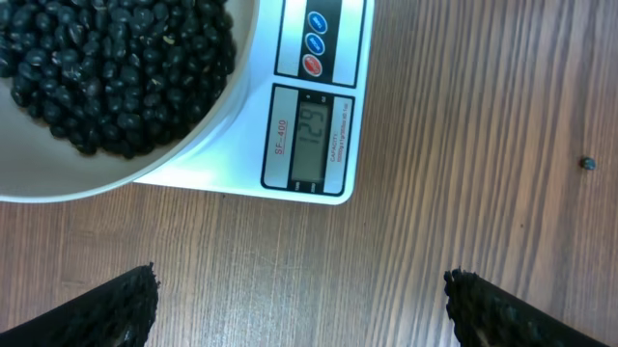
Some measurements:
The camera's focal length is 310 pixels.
How far to the left or right of where the gripper is pointing is the bowl located at (48, 174)? Use mm. A rough figure will do. Number only. Use signs: + is right.
-120

For alignment with the display located at (314, 120), how much vertical motion in the tool frame does the gripper need? Use mm. A rough figure will do. Number only. Positive means up.
14

side-to-side offset of the scale located at (280, 154) from fingertips
Use mm. A rough figure will do. Number only. Positive means right.
-18

Is the scale located at (280, 154) beyond where the jaws end up after a 200 mm advance along their pointing direction? Yes or no?
No

How far in front of the tool tip does the display located at (314, 120) sit along the gripper's pointing direction, ignoring sideways offset? Use mm. A rough figure will do. Number only.
129

how far in front of the tool tip is the bowl located at (48, 174), along the approach
Use mm. A rough figure will do. Number only.
57

